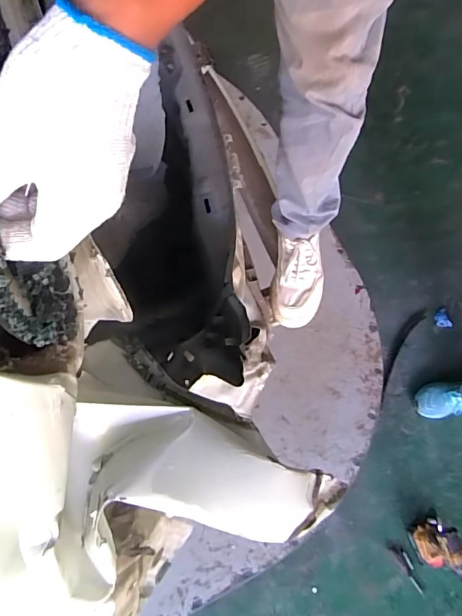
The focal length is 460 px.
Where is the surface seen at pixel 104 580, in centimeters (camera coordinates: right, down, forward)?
(-9.7, 20.8, 35.4)

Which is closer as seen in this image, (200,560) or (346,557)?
(200,560)

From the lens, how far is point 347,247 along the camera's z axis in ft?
5.729

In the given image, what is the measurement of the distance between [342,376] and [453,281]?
59.1 cm

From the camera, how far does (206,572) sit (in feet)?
3.915

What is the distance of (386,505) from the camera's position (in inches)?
56.96

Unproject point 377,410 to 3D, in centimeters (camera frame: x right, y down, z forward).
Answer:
(45.5, 31.9, 144.0)

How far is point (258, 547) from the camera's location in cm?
123.6

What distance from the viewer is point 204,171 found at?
81.1cm

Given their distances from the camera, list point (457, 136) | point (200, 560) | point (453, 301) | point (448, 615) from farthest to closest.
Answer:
point (457, 136), point (453, 301), point (448, 615), point (200, 560)

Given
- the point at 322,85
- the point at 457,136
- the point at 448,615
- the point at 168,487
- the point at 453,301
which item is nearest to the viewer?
the point at 168,487

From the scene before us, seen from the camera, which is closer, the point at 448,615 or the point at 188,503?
the point at 188,503

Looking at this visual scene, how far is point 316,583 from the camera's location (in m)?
1.375

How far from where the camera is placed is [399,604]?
135.4 centimetres

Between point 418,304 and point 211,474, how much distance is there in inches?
58.18

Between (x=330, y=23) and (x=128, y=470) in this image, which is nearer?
(x=128, y=470)

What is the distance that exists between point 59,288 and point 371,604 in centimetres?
146.5

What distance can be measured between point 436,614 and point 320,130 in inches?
55.65

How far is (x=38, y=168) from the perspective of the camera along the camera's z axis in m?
0.239

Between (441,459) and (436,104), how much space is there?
147.1 cm

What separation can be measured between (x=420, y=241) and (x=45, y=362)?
174.2cm

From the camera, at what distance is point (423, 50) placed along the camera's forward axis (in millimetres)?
2100

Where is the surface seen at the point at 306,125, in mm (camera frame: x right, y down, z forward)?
(109, -266, 675)
